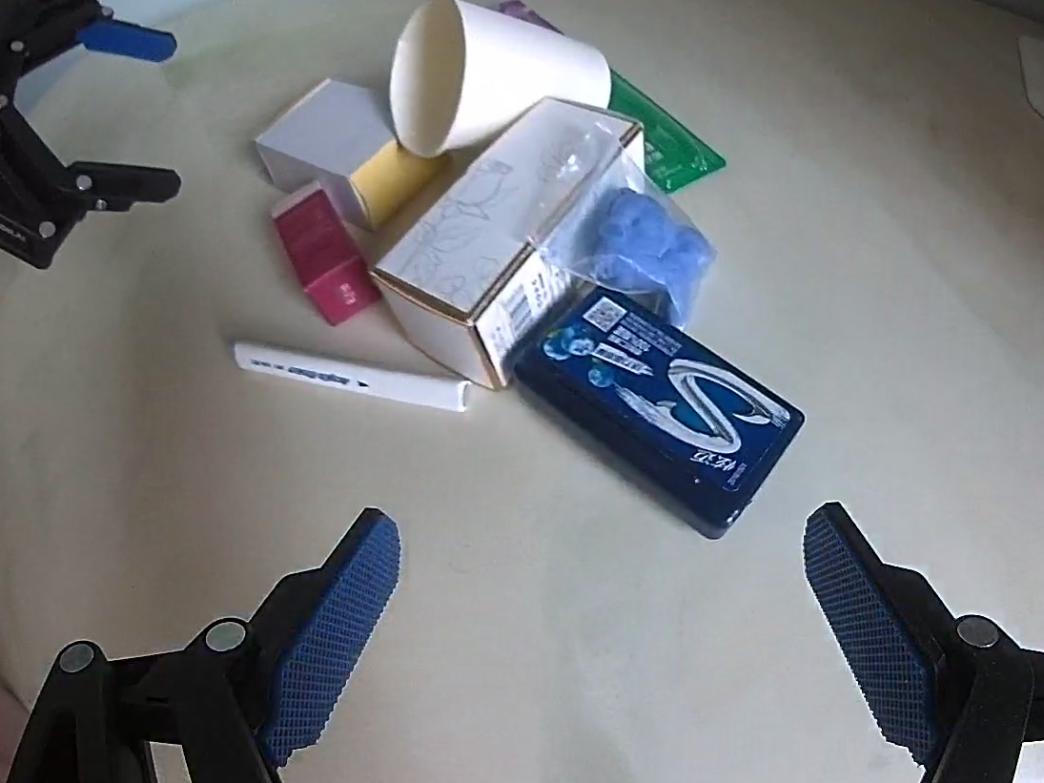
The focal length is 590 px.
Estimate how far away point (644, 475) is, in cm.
18.2
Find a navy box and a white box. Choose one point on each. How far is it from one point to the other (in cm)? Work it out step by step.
Navy box: at (659, 405), depth ~ 18.7 cm
White box: at (468, 285), depth ~ 18.3 cm
Gap in the image plane ~ 7.2 cm
Depth gap = 18.7 - 18.3 = 0.4 cm
Straight-line distance = sqrt(gap in the image plane**2 + depth gap**2) = sqrt(7.2**2 + 0.4**2) = 7.2 cm
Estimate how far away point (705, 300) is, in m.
0.232
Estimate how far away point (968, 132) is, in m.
0.286
